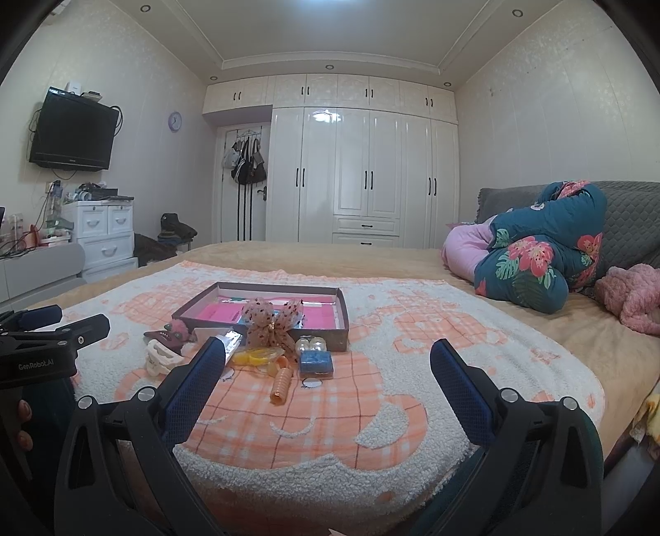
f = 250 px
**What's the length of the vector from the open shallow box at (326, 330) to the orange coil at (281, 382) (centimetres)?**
approx. 12.7 cm

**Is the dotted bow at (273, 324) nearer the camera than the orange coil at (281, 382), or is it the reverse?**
the orange coil

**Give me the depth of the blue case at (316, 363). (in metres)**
approx. 0.310 m

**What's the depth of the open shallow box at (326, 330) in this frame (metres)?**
approx. 0.380 m

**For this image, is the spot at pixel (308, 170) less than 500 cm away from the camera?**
yes

